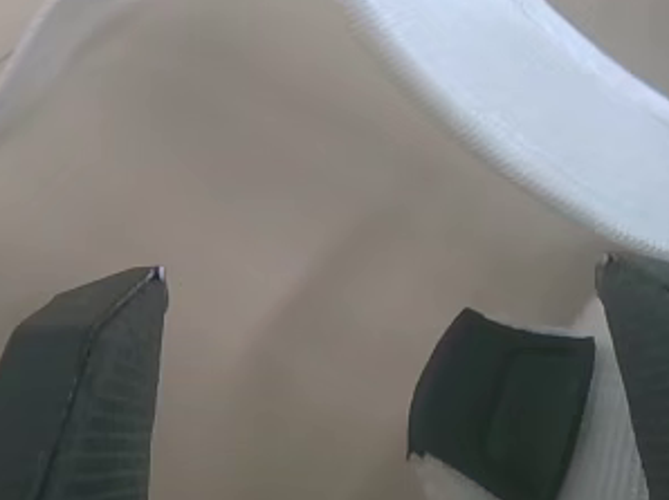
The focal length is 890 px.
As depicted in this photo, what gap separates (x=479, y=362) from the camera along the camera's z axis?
11.7cm

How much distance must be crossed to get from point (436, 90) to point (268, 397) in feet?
0.232

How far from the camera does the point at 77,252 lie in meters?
0.172

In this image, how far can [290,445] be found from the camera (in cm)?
14.5

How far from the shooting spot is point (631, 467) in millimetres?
104

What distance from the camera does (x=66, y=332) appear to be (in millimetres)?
75

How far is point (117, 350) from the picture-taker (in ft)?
0.263

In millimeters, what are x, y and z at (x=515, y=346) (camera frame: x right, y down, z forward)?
(24, 13, 118)

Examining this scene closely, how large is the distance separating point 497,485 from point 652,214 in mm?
39

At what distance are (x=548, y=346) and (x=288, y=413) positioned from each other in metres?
0.051

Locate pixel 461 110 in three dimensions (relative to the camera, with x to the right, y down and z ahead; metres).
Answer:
(0.015, -0.016, 0.103)

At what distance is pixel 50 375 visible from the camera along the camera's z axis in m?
0.070

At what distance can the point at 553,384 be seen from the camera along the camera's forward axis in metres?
0.112

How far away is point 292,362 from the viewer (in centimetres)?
16.0

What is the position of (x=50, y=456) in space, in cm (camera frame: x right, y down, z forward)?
(-2.0, 1.5, 6.2)
